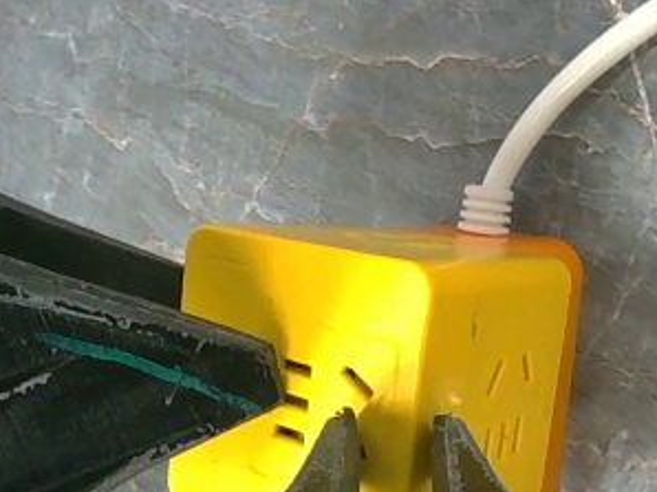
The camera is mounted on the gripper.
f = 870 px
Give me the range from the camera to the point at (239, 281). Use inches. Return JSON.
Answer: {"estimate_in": 6.6}
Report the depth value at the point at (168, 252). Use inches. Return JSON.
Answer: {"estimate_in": 12.5}
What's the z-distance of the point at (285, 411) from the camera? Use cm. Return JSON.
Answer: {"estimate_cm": 16.0}
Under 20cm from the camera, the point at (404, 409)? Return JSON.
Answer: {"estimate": true}
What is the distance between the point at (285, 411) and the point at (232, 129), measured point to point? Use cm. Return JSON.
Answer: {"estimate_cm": 15.2}
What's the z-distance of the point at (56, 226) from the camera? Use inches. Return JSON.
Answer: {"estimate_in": 6.8}
